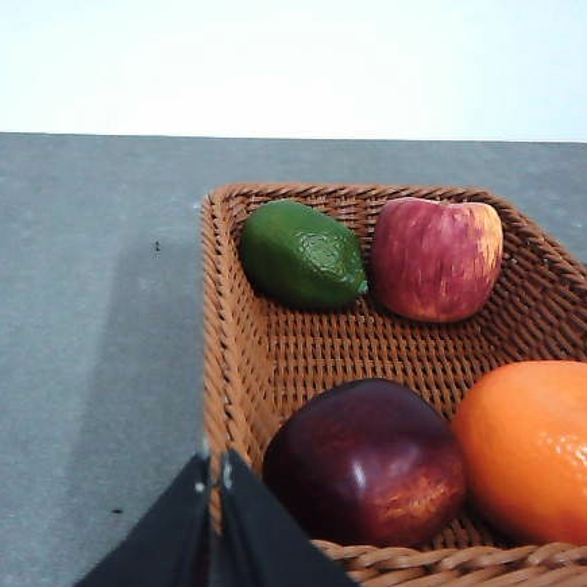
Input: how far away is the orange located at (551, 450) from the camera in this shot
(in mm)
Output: 204 mm.
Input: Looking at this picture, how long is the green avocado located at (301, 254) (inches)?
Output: 3.2 in.
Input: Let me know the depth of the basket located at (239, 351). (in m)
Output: 0.254 m.
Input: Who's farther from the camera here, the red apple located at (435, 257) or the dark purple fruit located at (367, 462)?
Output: The red apple.
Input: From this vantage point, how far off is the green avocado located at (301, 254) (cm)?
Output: 34.5 cm.
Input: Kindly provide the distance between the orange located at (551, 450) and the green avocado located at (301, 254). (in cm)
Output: 17.5 cm.
